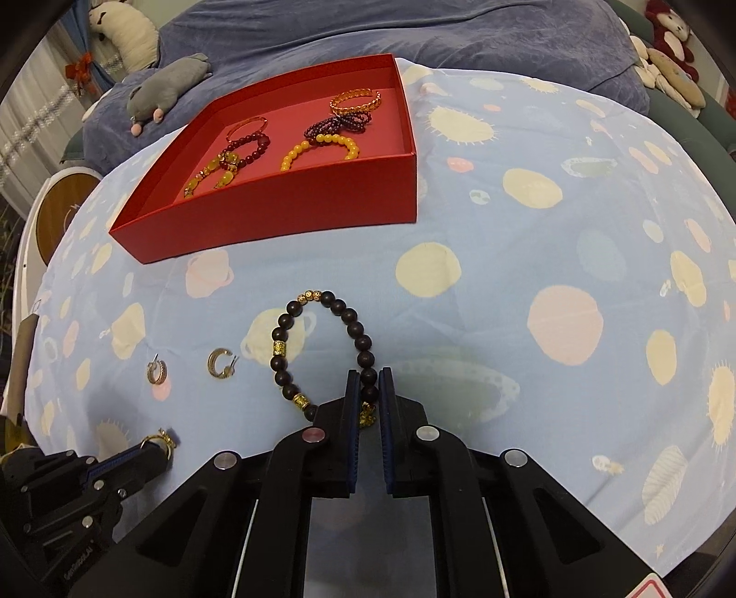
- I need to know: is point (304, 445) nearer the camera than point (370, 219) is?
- yes
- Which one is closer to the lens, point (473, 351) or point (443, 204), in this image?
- point (473, 351)
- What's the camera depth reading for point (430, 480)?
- about 6.7cm
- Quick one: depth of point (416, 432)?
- about 8.0cm
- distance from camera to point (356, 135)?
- about 22.0cm
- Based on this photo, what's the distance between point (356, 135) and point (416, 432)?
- about 23.9cm
